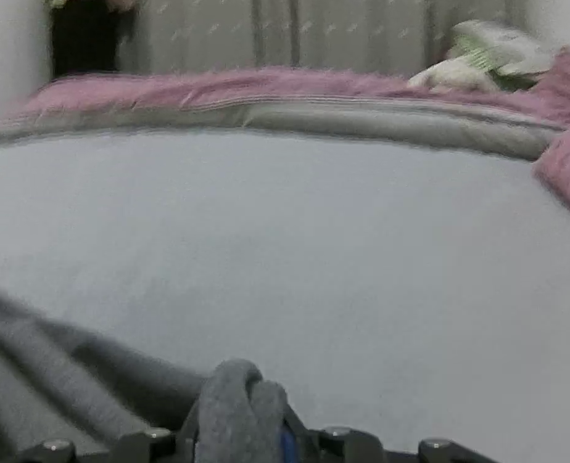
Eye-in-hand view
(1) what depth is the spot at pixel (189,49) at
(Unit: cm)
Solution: 246.2 centimeters
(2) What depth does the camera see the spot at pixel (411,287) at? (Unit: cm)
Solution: 48.5 centimeters
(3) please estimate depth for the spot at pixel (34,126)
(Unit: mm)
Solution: 1242 millimeters
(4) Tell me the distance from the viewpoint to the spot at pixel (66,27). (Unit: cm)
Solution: 227.9 centimeters
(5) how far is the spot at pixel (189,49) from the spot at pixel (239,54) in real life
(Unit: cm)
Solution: 29.7 centimeters
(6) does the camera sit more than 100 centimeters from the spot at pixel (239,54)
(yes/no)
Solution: Yes
